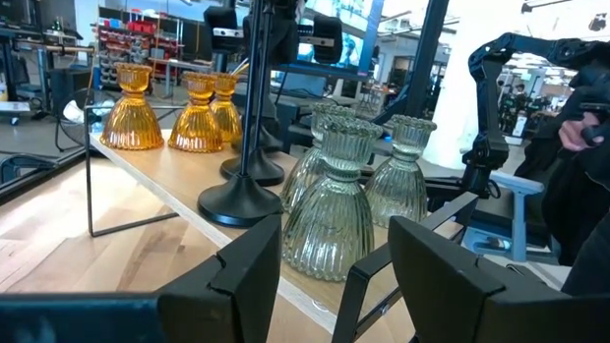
How far off is the spot at pixel (x=487, y=147) from whoever took this picture? Use inches. Round it. 32 in.
Tell me the distance from the camera to the spot at pixel (x=411, y=79). Use inches. Round it. 29 in.
Depth reading at the spot at pixel (x=347, y=181)? Use inches. Round it. 9 in.
How far back from the lens is the spot at pixel (x=40, y=108)? Use inches. Round it. 127 in.
From the camera, how far is the spot at pixel (x=66, y=75)? Use inches. Round it. 125 in.
what is distance of the spot at pixel (x=250, y=194) to the camera
Use inches. Round it. 12 in.
